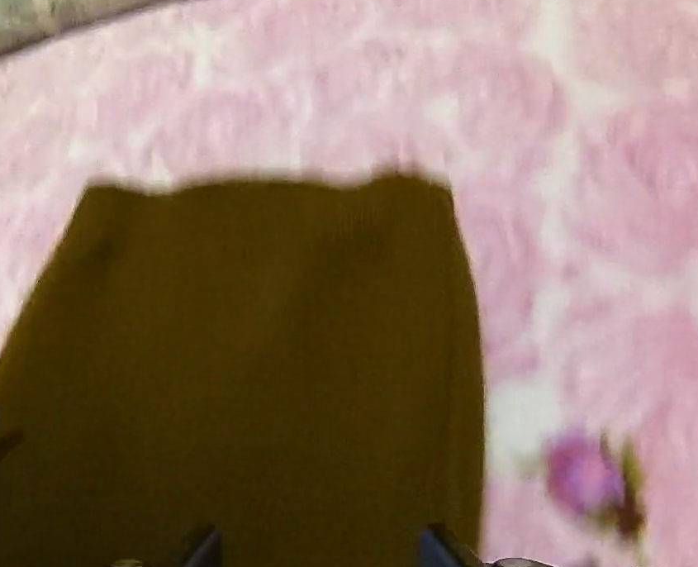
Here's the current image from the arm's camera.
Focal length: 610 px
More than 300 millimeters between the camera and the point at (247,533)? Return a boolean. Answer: False
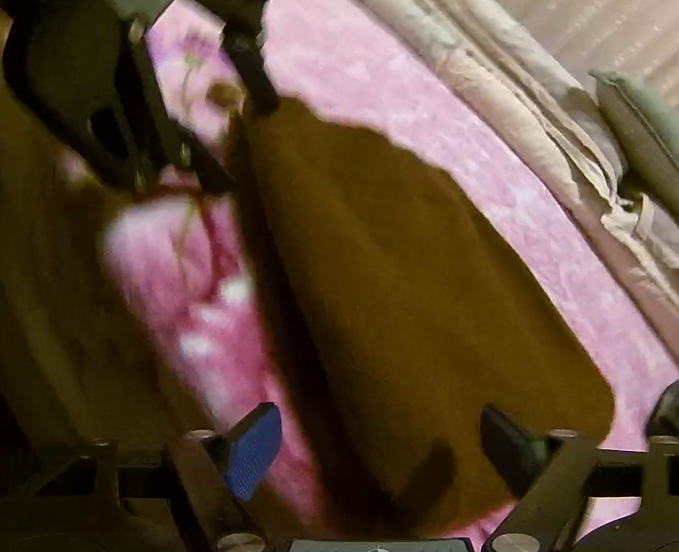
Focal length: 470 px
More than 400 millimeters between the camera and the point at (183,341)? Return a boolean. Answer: False
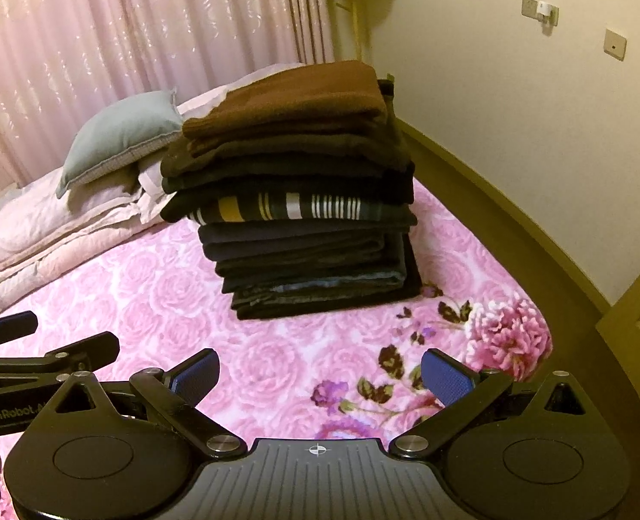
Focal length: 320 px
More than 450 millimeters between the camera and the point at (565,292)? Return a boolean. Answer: True
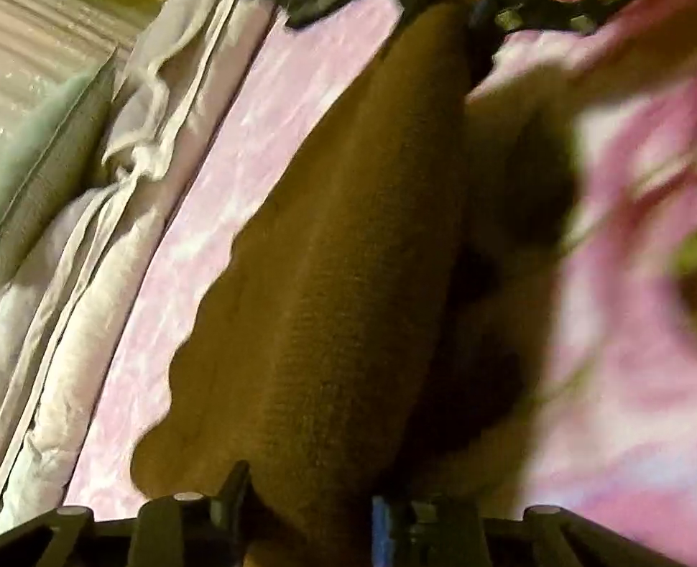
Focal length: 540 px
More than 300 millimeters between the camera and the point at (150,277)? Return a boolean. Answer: True
